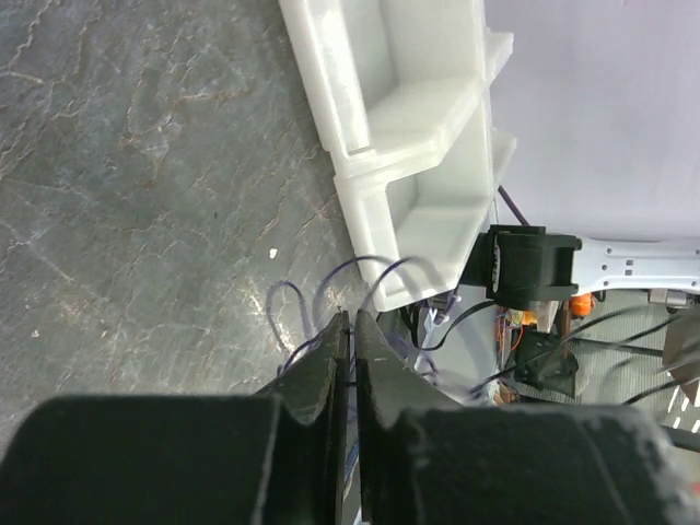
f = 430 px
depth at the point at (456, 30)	35 centimeters
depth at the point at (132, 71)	18 centimeters
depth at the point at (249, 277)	26 centimeters
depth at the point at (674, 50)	53 centimeters
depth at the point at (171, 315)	21 centimeters
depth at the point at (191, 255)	22 centimeters
